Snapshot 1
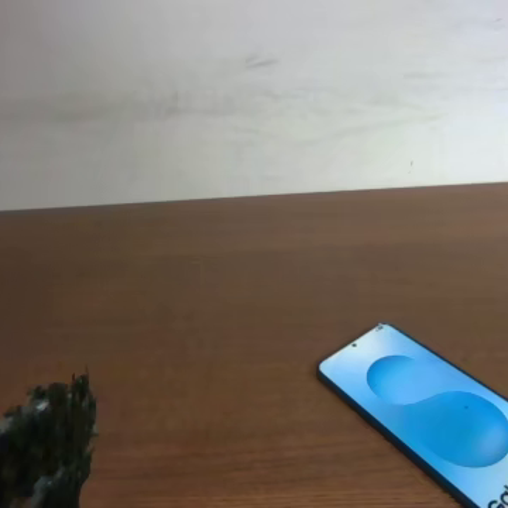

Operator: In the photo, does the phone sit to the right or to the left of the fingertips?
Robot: Right.
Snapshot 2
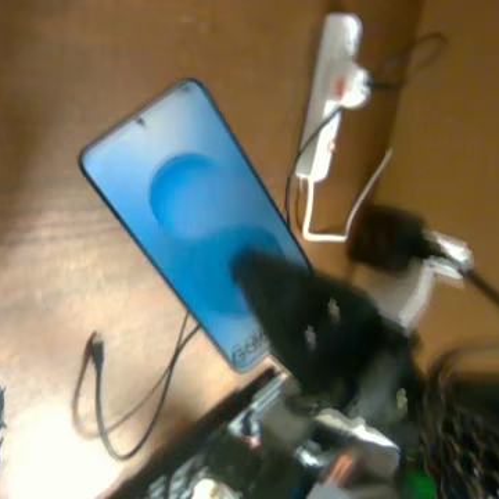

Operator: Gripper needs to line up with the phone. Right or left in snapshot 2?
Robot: Left.
